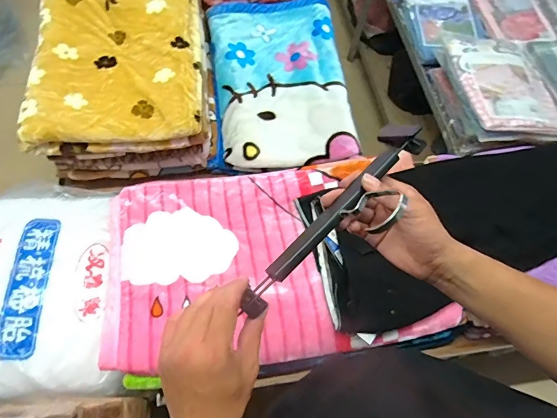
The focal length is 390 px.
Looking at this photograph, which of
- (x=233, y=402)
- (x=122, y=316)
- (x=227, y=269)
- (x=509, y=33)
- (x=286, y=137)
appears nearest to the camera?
(x=233, y=402)

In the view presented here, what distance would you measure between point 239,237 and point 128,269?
0.29 metres

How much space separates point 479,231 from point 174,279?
33.22 inches

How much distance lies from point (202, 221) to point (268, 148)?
1.118 feet

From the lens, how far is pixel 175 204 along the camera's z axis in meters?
1.05

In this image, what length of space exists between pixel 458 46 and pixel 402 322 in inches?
40.10

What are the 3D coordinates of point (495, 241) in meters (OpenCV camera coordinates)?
(0.601, 0.089, 1.108)

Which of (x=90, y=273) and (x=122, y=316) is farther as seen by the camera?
(x=90, y=273)

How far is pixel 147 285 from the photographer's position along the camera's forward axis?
3.111 feet

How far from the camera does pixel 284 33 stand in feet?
4.79

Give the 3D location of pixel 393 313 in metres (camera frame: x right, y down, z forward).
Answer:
(0.278, 0.252, 0.955)

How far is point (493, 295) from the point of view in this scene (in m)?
0.41

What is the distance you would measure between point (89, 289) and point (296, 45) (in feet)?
3.48

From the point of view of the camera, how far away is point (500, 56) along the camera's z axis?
1377 millimetres

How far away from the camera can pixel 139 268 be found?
3.157 feet

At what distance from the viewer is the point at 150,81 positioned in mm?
1074

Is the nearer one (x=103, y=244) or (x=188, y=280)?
(x=188, y=280)

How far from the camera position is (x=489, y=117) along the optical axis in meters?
1.24

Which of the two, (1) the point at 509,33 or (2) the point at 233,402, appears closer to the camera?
(2) the point at 233,402

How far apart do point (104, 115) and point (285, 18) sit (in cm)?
81.9

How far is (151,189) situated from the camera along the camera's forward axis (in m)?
1.07

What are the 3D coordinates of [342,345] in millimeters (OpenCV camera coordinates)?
(157, 337, 970)

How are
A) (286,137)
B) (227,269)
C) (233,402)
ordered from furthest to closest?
(286,137) > (227,269) > (233,402)
